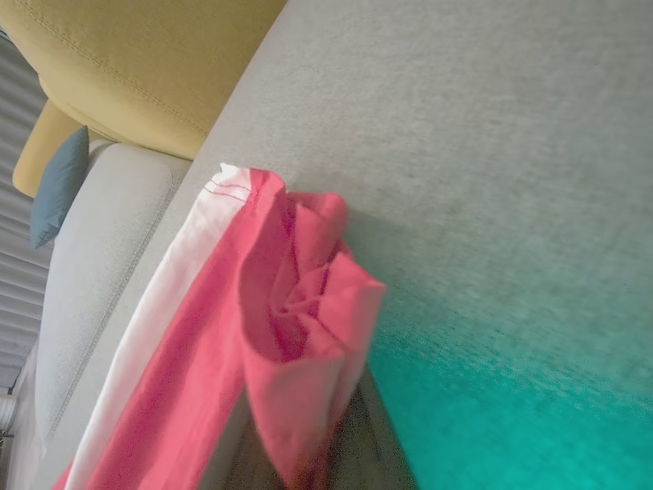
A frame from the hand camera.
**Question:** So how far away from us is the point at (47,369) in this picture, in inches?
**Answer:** 20.7in, roughly.

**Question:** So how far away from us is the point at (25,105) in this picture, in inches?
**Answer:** 104.4in, roughly.

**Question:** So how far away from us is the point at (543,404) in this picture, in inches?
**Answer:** 3.0in, roughly.

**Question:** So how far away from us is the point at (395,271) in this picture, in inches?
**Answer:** 4.5in, roughly.

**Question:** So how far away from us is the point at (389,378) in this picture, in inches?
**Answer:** 4.0in, roughly.

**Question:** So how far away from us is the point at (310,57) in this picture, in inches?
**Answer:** 9.0in, roughly.

